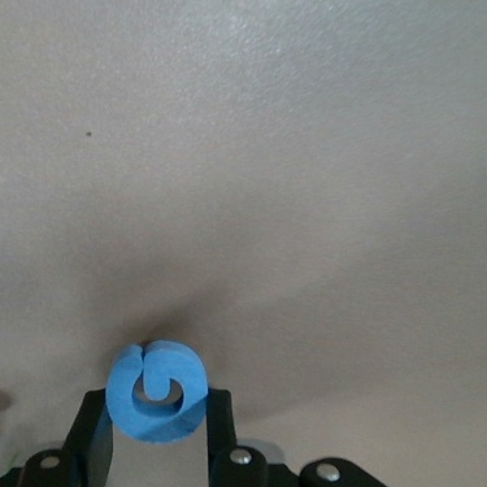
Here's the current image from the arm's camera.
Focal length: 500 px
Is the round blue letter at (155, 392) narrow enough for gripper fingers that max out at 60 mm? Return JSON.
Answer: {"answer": true}
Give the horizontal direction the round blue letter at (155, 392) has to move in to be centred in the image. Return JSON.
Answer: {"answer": "right"}
